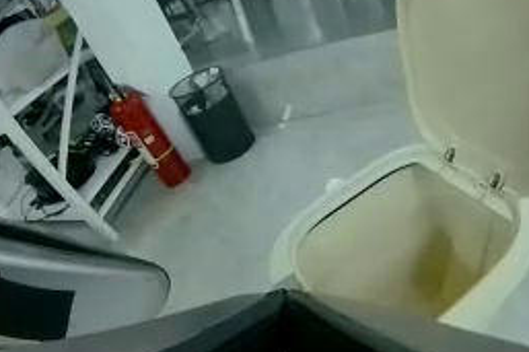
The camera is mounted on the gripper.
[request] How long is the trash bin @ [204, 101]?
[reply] Approx. 396mm.
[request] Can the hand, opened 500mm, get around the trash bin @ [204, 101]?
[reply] Yes.
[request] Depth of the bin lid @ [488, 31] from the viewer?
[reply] Approx. 233mm.
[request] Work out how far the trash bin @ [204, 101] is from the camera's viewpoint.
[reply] Approx. 1163mm.
